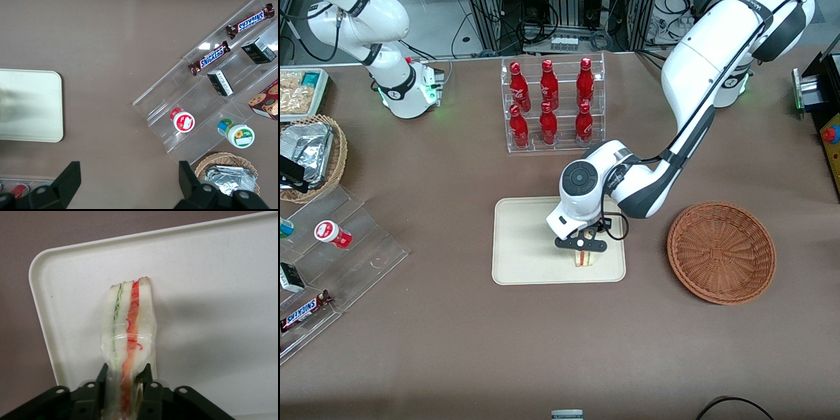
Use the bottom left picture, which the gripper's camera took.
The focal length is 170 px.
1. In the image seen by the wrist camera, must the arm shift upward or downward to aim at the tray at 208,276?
Up, as the camera sees it.
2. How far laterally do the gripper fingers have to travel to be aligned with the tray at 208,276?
Should be 3.7 inches right.
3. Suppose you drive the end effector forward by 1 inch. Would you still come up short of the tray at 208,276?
Yes
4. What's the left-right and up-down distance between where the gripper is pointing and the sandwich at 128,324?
Roughly 0.1 inches right and 1.9 inches up.
